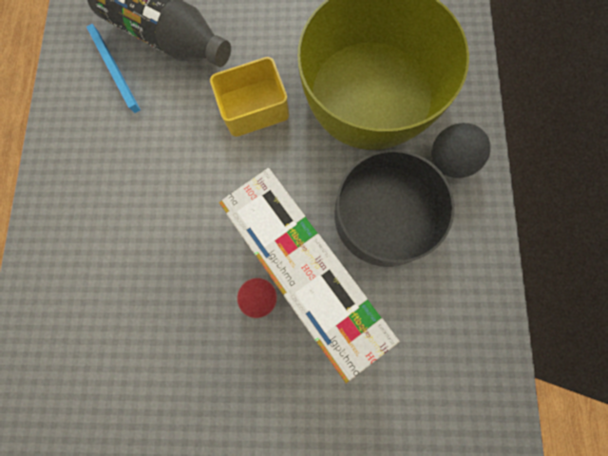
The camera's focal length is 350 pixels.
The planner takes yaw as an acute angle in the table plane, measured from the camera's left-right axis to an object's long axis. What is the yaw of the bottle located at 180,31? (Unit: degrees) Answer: 32
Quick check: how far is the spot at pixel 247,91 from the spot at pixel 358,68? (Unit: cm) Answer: 13.6
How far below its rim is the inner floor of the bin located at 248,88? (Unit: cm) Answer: 3.5
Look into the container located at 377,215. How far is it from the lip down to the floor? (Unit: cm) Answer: 4.1
